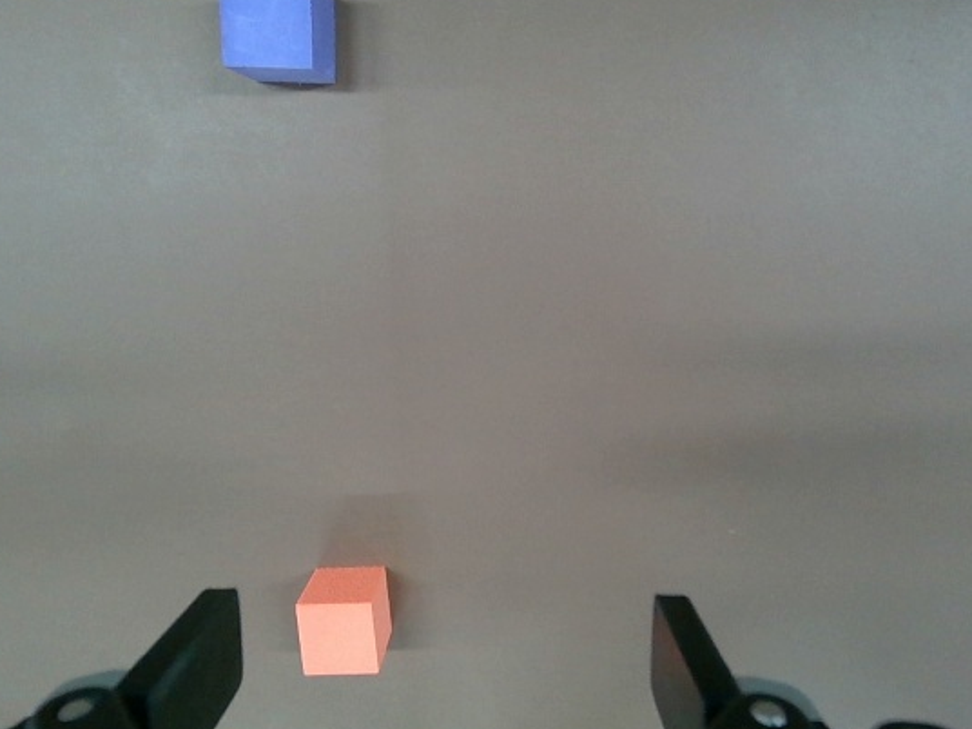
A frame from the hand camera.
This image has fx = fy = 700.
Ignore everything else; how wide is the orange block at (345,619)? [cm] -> About 8.0 cm across.
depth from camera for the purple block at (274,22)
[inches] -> That's 17.8 in.
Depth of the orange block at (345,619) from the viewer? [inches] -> The camera is 21.5 in from the orange block at (345,619).
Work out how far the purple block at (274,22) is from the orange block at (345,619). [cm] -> Somewhere around 43.3 cm.
